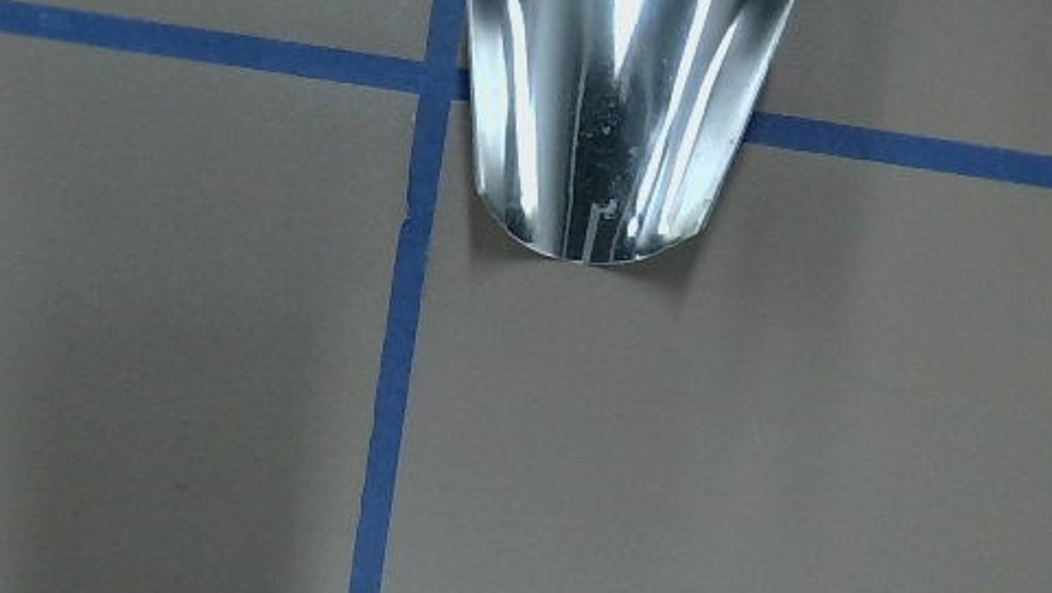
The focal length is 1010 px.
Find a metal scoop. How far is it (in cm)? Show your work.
Pixel: (628, 57)
Opposite edges: (469, 84), (764, 84)
Apparent size = 764 − 469 = 295 px
True size ≈ 8.7 cm
Depth = focal length × true size / apparent size = 1010 × 8.7 / 295 = 29.8 cm
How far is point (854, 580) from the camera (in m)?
0.33
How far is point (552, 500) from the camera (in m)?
0.33
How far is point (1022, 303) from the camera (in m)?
0.32
